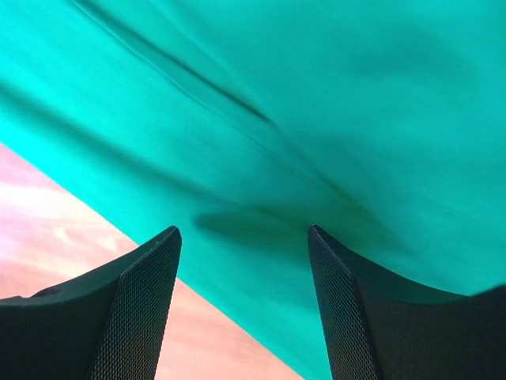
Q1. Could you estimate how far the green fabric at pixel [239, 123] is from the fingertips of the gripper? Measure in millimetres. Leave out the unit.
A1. 52

